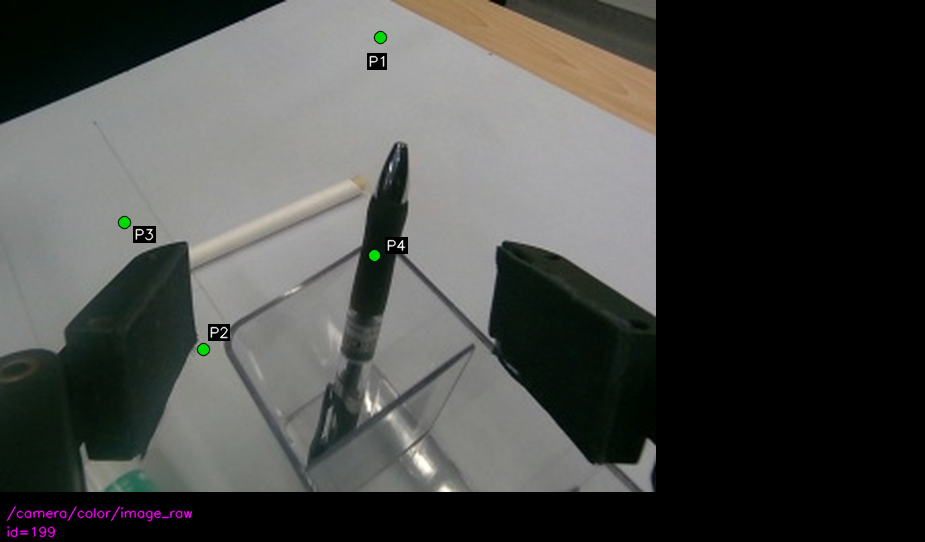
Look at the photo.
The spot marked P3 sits 28.8 cm from the camera.
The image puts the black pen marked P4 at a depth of 13.5 cm.
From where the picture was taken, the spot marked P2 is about 23.4 cm away.
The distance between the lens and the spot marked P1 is 39.7 cm.
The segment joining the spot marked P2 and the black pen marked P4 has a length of 13.8 cm.
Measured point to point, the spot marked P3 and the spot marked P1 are 27.1 cm apart.
